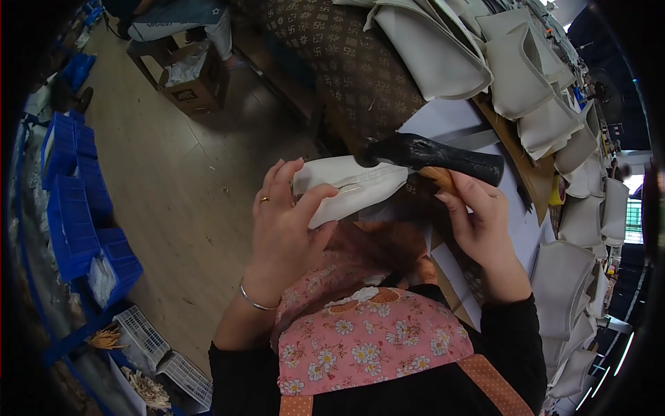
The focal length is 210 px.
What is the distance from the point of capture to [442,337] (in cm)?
19.8

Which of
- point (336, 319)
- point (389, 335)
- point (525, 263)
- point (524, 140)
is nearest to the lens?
point (389, 335)

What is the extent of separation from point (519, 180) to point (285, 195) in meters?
0.534

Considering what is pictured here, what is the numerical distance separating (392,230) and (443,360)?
437mm

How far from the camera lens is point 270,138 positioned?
3.259ft

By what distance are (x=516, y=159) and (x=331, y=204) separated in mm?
418

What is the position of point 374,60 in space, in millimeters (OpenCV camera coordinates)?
(71, -273, 309)

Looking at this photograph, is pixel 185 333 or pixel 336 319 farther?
pixel 185 333

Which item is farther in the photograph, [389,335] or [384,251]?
[384,251]

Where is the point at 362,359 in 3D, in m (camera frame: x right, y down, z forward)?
(0.030, 0.158, 0.186)

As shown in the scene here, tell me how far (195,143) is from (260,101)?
0.420 meters

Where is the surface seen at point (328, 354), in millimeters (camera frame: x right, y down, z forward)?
(-7, 153, 191)

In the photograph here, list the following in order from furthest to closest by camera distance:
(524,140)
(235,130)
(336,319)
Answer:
(235,130) → (524,140) → (336,319)

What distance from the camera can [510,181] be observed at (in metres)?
0.373

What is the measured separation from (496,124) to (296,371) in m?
0.539

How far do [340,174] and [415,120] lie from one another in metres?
0.175

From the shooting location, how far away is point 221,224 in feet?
3.198

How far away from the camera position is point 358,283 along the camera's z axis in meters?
0.384

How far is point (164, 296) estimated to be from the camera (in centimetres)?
94.1

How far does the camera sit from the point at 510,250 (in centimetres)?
19.0

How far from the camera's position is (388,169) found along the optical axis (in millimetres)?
276

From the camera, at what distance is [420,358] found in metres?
0.182
